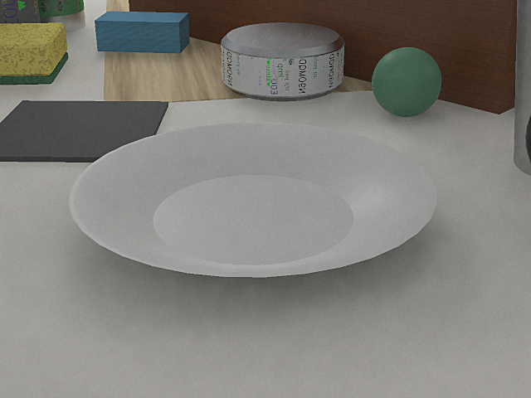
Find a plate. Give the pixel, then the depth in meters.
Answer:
(252, 199), 0.378 meters

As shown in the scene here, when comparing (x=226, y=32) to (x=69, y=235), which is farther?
(x=226, y=32)

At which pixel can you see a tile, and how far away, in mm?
[75, 128], 470 mm

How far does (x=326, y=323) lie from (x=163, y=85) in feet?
1.01

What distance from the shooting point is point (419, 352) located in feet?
0.90

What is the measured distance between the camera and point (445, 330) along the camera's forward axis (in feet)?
0.94

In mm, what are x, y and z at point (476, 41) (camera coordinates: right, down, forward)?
(132, -98, 492)

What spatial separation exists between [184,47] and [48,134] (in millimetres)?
214

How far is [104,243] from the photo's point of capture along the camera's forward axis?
1.004 feet

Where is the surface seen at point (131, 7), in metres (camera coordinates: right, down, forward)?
(-0.124, -0.177, 0.727)

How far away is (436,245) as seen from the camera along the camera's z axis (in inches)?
13.55

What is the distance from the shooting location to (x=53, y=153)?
0.43 metres

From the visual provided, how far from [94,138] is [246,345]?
0.710 feet

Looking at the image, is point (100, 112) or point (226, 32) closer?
point (100, 112)

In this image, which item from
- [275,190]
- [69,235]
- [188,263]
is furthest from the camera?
[275,190]

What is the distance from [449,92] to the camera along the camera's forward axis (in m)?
0.52

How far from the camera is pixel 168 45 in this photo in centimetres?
63.1

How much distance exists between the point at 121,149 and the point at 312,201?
10.0 centimetres

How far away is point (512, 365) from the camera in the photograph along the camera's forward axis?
0.879ft
